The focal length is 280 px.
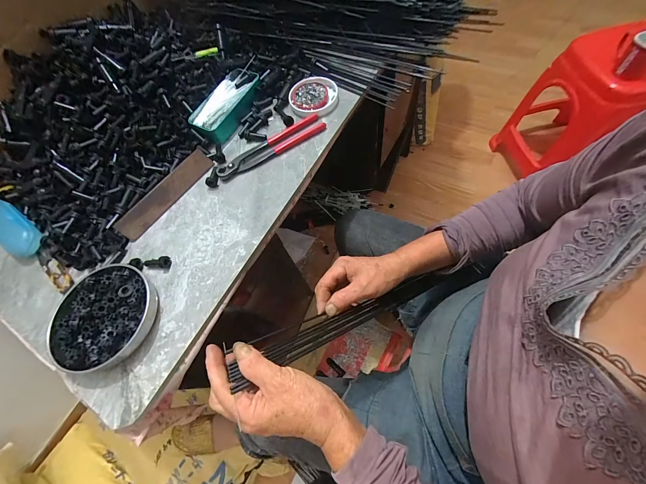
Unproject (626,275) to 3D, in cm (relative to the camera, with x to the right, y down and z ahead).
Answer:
(19.7, 2.1, 18.2)

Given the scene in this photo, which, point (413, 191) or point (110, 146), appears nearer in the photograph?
point (110, 146)

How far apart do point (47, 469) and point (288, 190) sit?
1.354 m

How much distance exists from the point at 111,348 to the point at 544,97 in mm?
1890

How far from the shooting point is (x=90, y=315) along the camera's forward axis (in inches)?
15.01

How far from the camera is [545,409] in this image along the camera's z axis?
19.7cm

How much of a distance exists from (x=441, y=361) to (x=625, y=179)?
25.6 centimetres

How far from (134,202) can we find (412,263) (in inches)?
18.16

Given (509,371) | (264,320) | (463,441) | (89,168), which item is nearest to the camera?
(509,371)

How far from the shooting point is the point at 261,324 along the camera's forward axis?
117.8 centimetres

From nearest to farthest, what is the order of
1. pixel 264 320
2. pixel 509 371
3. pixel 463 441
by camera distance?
pixel 509 371 → pixel 463 441 → pixel 264 320

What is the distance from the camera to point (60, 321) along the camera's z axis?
0.385 metres

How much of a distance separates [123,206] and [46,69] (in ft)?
1.067

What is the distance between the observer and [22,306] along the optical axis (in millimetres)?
438

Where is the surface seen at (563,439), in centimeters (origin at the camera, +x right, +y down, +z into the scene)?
(15.1, 12.3, 17.6)

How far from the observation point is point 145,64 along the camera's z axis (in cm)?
54.0

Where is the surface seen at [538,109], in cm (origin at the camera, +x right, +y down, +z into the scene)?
(111.1, -68.1, 144.7)

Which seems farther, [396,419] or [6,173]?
[6,173]

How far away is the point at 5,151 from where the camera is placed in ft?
1.803

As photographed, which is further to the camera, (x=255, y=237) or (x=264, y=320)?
(x=264, y=320)

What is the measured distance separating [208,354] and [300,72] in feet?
1.800

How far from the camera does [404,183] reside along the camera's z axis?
1376 millimetres

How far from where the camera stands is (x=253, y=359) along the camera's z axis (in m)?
0.283
